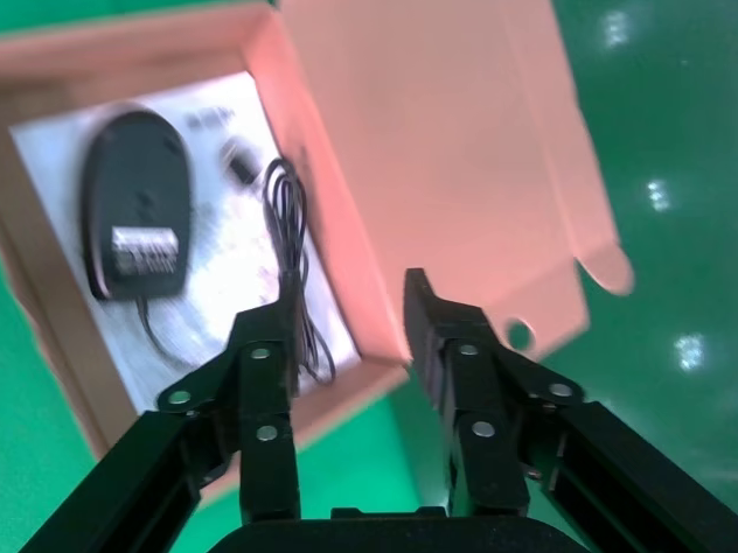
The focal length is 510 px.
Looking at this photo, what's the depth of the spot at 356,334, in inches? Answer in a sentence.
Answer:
Looking through the camera, the spot at 356,334 is about 14.4 in away.
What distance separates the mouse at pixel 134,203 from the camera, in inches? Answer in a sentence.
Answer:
As far as I can tell, the mouse at pixel 134,203 is 11.1 in from the camera.
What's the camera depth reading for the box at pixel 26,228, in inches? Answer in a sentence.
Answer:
Relative to the camera, the box at pixel 26,228 sits at a depth of 10.4 in.
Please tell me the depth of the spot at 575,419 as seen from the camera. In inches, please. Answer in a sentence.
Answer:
Along the camera's viewing axis, the spot at 575,419 is 4.3 in out.
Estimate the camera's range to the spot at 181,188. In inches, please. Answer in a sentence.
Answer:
The photo places the spot at 181,188 at a depth of 11.8 in.
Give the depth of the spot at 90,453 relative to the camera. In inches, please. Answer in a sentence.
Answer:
From where the picture was taken, the spot at 90,453 is about 10.6 in away.
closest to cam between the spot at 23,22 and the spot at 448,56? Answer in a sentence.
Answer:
Depth-wise, of the spot at 23,22 and the spot at 448,56, the nearer is the spot at 23,22.
